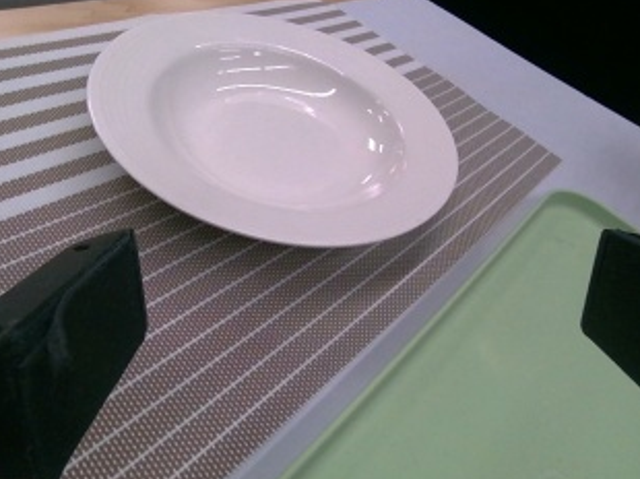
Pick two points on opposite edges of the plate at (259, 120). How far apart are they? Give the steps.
Actual size ≈ 20.3 cm
Opposite edges: (93, 70), (451, 190)
Size in pixels = √((451 − 93)² + (190 − 70)²) = 378 px
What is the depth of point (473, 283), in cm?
24.6
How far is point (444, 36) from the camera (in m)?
0.494
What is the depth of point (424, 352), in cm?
21.4
